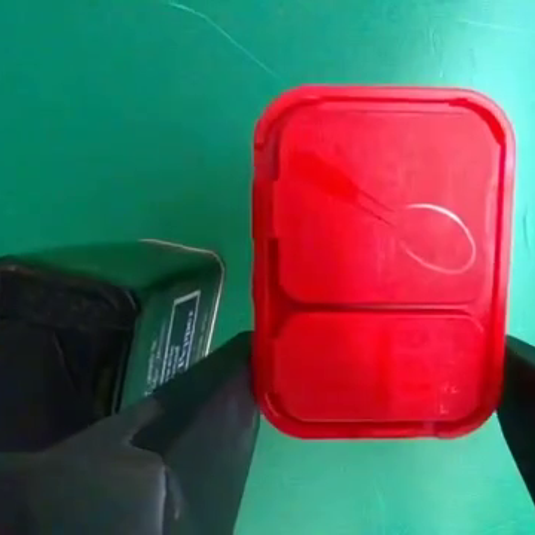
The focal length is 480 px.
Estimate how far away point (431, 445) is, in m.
0.17
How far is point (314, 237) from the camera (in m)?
0.09
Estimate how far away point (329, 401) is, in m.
0.09
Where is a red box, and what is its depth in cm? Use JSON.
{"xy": [382, 180], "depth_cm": 8.4}
